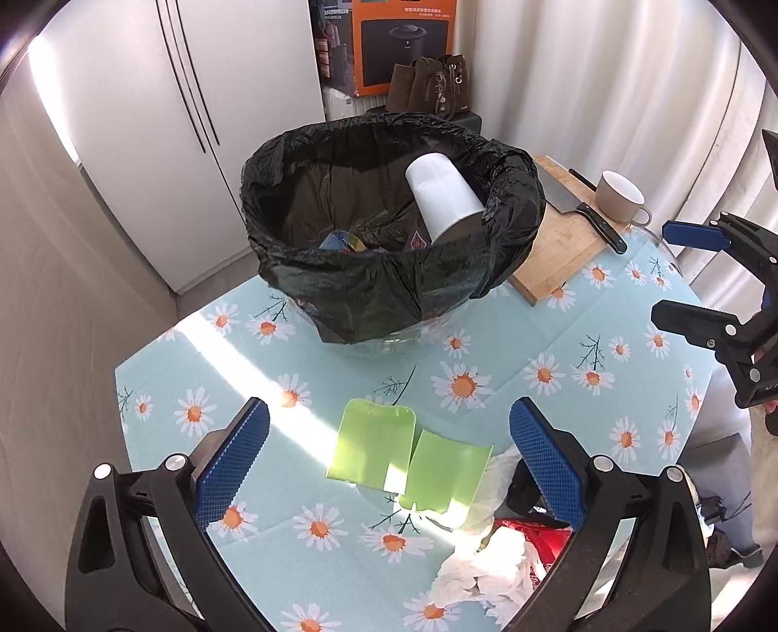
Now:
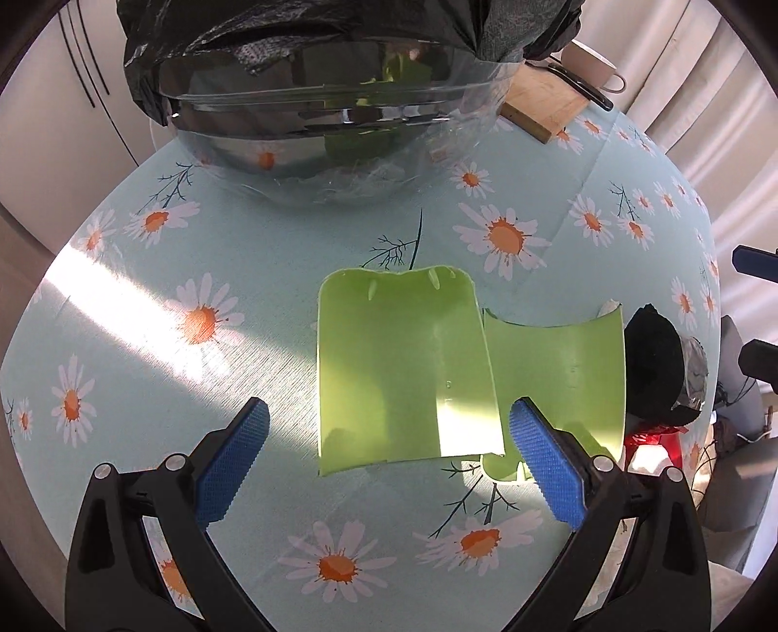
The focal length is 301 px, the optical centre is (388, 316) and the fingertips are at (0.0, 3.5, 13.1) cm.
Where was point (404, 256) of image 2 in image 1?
[397, 390]
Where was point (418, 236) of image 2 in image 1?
[408, 380]
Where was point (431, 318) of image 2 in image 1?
[393, 429]
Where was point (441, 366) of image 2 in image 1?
[393, 450]
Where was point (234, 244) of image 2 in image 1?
[313, 362]
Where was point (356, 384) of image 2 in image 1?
[354, 447]
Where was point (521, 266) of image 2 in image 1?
[465, 405]
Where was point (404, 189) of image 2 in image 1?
[409, 349]
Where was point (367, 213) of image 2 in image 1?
[385, 361]
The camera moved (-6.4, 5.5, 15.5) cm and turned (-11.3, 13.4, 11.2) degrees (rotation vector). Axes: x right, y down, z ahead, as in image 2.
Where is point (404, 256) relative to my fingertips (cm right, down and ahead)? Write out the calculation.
Match in image 1: (397, 390)
Lens distortion: small
Without the rotation = (397, 390) rotated by (11.3, -13.4, -11.2) degrees = (335, 334)
Disparity in y = 334 - 256 = 78 px
Pixels from centre = 334 - 316 = 18 px
Depth = (focal length * move down - pixels from centre * move ahead) / disparity = (301 * 5.5 - 18 * 15.5) / 78 = (1655.5 - 279) / 78 = 1376.5 / 78 = 17.6 cm
Right of the camera = (x - centre x) * depth / focal length = (404 - 388) * 17.6 / 301 = 0.9 cm
Down from the camera = (y - centre y) * depth / focal length = (256 - 316) * 17.6 / 301 = -3.5 cm
From the fingertips = (right, down, depth) - fingertips = (0.9, -3.5, 17.6) - (0.0, 3.5, 13.1) = (0.9, -7.0, 4.5) cm
Between the fingers? no
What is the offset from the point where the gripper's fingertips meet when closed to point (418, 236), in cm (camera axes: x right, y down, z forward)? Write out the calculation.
Match in image 1: (408, 380)
Lens distortion: small
Without the rotation = (408, 380) rotated by (11.3, -13.4, -11.2) degrees = (344, 322)
Disparity in y = 322 - 236 = 86 px
Pixels from centre = 322 - 316 = 6 px
Depth = (focal length * move down - pixels from centre * move ahead) / disparity = (301 * 5.5 - 6 * 15.5) / 86 = (1655.5 - 93) / 86 = 1562.5 / 86 = 18.2 cm
Right of the camera ~ 1.9 cm
Down from the camera ~ -5.0 cm
From the fingertips = (right, down, depth) - fingertips = (1.9, -5.0, 18.2) - (0.0, 3.5, 13.1) = (1.9, -8.5, 5.1) cm
Between the fingers? no
